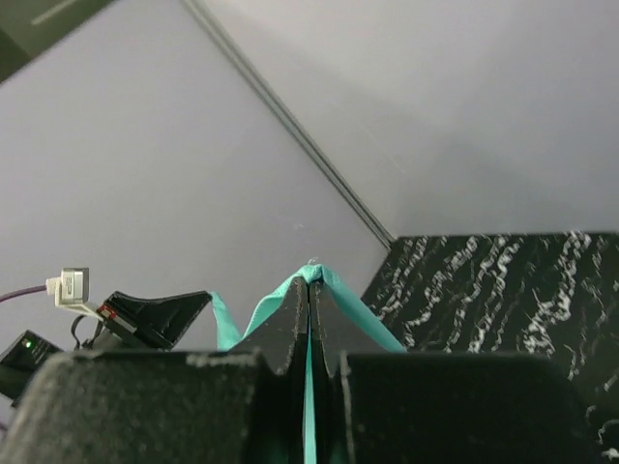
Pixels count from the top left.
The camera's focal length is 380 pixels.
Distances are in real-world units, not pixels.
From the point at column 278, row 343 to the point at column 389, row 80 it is 759 millimeters.
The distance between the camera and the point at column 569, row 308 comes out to 684 millimeters.
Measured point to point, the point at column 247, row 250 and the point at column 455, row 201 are 531 millimeters apart.
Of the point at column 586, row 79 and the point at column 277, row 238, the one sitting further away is the point at column 277, row 238.
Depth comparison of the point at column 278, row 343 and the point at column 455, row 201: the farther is the point at column 455, row 201.
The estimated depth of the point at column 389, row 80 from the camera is 747 millimeters.
